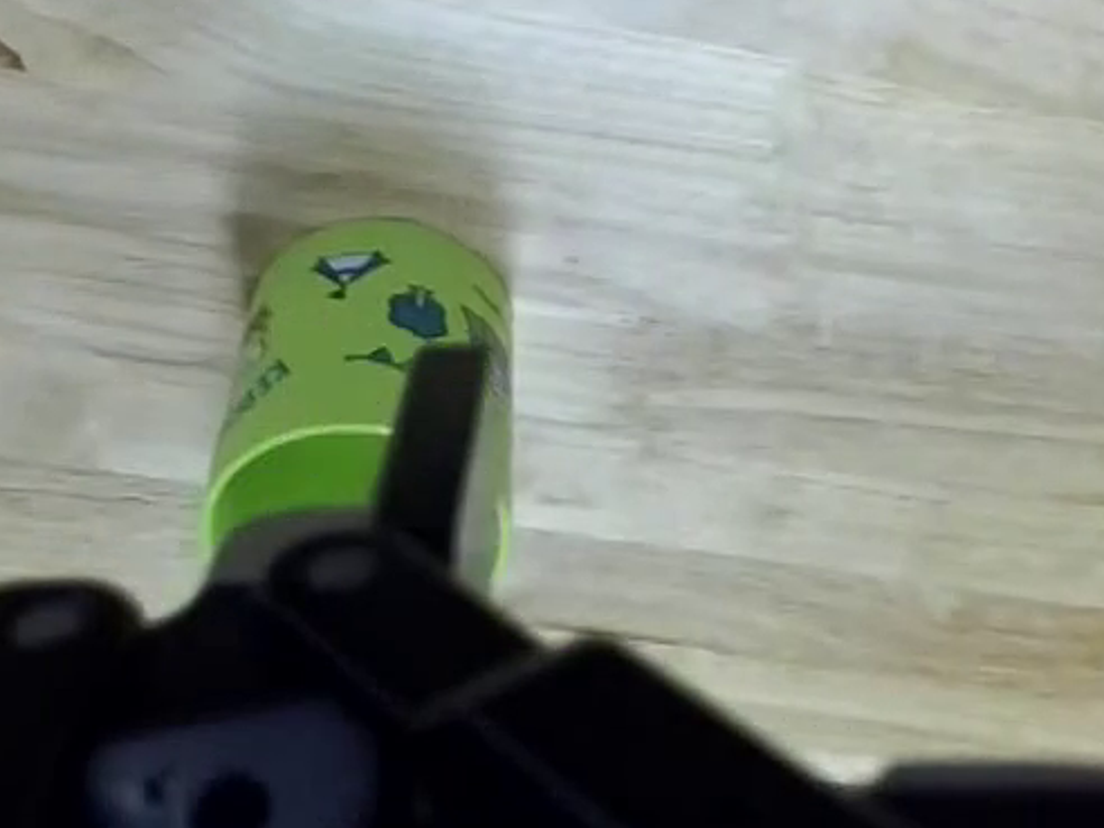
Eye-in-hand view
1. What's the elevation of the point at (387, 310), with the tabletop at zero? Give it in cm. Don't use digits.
Five centimetres.
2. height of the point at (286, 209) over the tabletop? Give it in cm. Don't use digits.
Zero centimetres.
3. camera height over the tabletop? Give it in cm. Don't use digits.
Forty-two centimetres.
